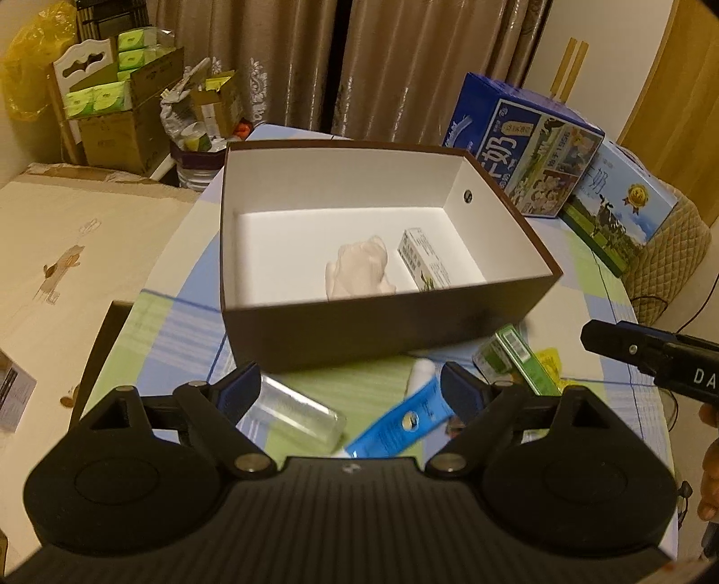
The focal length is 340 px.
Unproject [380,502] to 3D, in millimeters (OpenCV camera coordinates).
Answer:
(5, 38, 50)

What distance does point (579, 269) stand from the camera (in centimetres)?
52.3

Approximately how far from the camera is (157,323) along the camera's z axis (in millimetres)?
328

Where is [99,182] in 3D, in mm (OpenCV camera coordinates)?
(-862, -353, 865)

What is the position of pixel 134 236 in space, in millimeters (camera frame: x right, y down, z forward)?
(-576, -130, 751)

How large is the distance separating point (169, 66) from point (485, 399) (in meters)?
1.33

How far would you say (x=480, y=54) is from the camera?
1068 millimetres

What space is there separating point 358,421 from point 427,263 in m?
0.20

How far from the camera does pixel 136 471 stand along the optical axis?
0.159 ft

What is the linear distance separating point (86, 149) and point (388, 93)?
4.166 ft

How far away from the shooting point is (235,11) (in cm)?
108.5

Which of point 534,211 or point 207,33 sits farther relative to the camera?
point 207,33

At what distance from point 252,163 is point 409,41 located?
1198 millimetres

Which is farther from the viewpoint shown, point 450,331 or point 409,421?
point 450,331

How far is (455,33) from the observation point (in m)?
1.08

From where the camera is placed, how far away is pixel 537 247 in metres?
0.35

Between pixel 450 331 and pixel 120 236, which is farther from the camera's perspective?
pixel 120 236

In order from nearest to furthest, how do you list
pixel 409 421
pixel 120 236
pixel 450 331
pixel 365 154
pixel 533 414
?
pixel 533 414 → pixel 409 421 → pixel 450 331 → pixel 365 154 → pixel 120 236

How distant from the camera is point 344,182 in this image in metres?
0.45

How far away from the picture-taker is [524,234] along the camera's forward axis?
36.9cm

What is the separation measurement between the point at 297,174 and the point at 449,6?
1235 mm

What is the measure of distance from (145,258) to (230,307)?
2.143ft

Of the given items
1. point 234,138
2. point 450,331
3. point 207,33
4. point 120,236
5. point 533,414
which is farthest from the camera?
point 207,33
